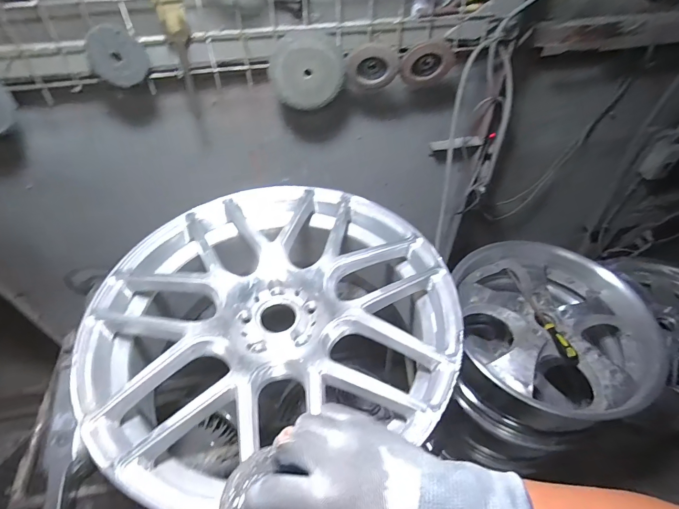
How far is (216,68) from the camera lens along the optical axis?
0.608m

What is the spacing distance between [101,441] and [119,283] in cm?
22.8

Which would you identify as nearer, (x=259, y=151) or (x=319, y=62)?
(x=319, y=62)

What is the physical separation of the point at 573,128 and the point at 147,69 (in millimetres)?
956

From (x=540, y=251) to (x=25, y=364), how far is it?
73.21 inches

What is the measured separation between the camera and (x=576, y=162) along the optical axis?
3.232ft

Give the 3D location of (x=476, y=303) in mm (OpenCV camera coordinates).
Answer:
(330, 118, 898)

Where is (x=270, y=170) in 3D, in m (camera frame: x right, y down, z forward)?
(-0.154, -0.187, 0.825)

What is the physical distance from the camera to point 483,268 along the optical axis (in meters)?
1.027

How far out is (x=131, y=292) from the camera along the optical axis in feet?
1.879

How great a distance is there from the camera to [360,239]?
2.227 ft

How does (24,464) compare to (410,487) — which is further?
(24,464)

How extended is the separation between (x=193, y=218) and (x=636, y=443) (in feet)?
5.175

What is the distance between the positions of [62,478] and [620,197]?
139.3 centimetres

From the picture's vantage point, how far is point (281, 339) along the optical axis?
1.800 feet

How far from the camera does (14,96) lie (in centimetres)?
57.4

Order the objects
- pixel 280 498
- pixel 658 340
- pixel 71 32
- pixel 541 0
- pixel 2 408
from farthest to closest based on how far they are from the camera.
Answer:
1. pixel 2 408
2. pixel 658 340
3. pixel 541 0
4. pixel 71 32
5. pixel 280 498

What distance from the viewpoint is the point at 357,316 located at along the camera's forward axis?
20.57 inches

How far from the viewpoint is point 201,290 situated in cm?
56.8

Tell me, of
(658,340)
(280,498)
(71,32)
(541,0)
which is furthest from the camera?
(658,340)

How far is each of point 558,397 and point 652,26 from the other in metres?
0.830

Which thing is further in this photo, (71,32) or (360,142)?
(360,142)

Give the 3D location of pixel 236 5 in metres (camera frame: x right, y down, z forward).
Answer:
(-0.153, -0.371, 0.555)
